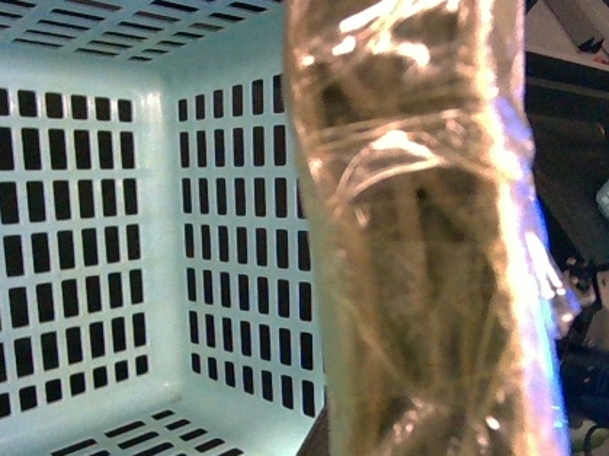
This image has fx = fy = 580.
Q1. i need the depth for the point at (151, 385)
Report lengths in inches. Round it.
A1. 14 in

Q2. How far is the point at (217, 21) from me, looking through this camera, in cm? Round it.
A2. 27 cm

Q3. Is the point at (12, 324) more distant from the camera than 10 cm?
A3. Yes

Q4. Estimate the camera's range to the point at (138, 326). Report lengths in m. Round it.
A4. 0.34 m

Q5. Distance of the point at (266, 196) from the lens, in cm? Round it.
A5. 28 cm

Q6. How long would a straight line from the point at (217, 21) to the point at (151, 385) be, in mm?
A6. 212 mm

